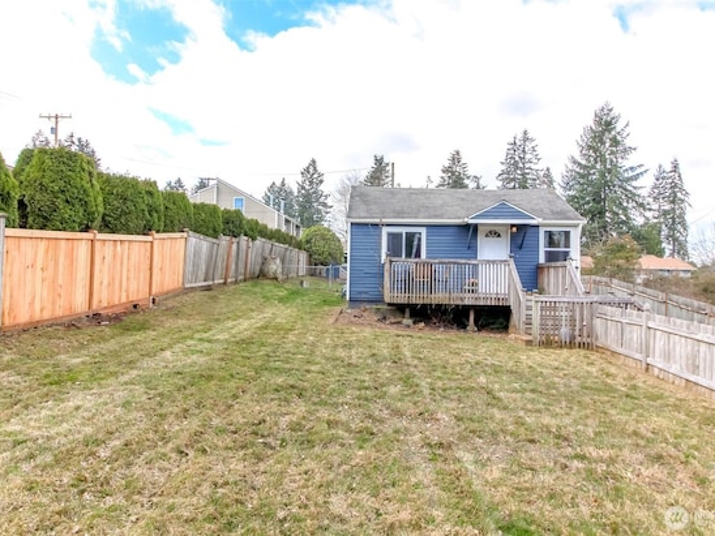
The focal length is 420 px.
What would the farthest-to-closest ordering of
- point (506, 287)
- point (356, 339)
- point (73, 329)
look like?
1. point (506, 287)
2. point (356, 339)
3. point (73, 329)

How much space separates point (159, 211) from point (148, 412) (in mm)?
7832

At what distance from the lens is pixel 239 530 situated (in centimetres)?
232

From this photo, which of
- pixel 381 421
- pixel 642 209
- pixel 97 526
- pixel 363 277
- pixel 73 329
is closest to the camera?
pixel 97 526

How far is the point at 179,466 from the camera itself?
2943mm

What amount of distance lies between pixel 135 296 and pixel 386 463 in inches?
308

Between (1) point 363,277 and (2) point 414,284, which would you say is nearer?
(2) point 414,284

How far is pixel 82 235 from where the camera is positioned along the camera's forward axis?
7429 mm

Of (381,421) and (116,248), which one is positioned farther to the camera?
(116,248)

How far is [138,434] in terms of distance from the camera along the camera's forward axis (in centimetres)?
335

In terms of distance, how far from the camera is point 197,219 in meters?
13.5

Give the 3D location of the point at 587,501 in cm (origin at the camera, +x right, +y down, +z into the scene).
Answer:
(151, 154, 277)

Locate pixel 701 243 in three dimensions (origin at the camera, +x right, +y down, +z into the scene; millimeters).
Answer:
(22955, -1651, 28054)

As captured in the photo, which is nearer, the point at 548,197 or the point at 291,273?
the point at 548,197

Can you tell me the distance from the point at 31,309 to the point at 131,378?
2.97 metres

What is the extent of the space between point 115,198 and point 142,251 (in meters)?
1.24

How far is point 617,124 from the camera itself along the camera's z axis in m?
33.6

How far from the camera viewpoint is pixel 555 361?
722 cm

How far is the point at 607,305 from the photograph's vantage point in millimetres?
8576

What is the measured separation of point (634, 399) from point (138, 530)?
215 inches

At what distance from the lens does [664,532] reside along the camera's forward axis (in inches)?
97.1

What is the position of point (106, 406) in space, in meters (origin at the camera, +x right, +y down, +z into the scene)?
(-2.27, 1.25, 3.86)

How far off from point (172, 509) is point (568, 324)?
327 inches
